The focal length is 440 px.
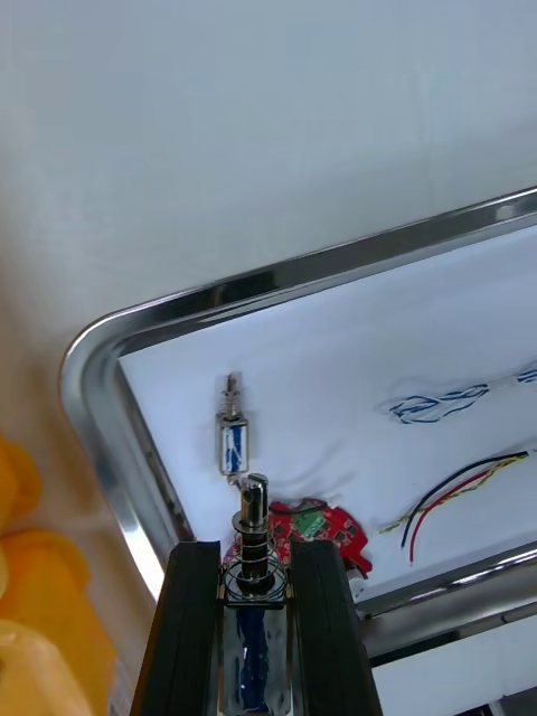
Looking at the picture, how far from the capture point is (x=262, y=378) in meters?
0.235

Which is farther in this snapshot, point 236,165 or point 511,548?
point 511,548

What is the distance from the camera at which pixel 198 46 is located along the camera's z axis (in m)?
0.189

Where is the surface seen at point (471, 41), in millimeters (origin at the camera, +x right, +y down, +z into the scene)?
(99, -142, 202)

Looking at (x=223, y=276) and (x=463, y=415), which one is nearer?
(x=223, y=276)

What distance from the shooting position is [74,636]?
215mm

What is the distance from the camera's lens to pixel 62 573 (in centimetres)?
23.7

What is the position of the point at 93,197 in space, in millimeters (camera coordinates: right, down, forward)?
(-76, -69, 202)

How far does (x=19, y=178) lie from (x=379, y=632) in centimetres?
32.6

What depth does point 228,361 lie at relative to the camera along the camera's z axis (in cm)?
23.0

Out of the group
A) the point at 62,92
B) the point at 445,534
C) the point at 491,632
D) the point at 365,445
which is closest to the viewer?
the point at 62,92

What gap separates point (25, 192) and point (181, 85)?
8.5cm

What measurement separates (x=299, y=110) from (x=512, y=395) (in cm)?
19.9

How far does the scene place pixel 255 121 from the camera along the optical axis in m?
0.200

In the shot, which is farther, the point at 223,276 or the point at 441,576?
the point at 441,576

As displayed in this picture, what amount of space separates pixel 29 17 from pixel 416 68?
0.557ft

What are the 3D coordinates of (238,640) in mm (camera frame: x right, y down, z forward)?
(-4, 61, 90)

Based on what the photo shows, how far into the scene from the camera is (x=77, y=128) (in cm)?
19.3

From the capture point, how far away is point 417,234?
19.4 centimetres

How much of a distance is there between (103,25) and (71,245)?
9.4cm

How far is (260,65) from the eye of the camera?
19.4 centimetres

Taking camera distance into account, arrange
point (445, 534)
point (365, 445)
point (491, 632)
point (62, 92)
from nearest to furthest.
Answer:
point (62, 92), point (365, 445), point (445, 534), point (491, 632)

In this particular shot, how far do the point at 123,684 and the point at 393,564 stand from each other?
186 millimetres
